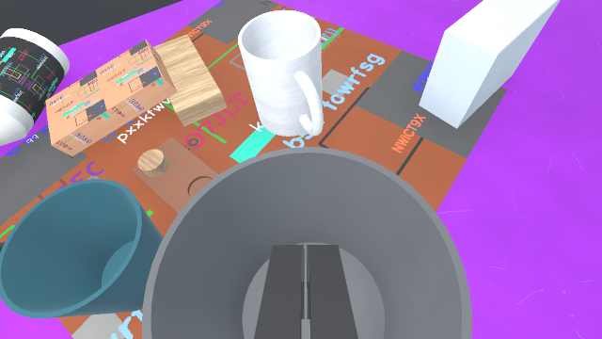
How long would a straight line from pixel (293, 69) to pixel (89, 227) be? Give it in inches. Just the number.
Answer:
8.1
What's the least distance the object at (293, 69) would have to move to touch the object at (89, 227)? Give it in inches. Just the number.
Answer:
5.3
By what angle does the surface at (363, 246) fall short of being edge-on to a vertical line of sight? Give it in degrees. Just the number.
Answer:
7
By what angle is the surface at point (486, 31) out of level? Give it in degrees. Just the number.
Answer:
0
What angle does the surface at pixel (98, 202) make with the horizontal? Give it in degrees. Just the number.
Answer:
80
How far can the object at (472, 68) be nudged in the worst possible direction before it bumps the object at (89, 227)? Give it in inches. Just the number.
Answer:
10.8
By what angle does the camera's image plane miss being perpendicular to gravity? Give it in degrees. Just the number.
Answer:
32
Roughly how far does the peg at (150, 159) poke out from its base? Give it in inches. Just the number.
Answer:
0.5
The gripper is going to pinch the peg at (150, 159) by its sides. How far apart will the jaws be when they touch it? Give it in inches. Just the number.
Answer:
1.0
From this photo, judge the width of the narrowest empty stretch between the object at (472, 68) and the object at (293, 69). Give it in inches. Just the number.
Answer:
4.1
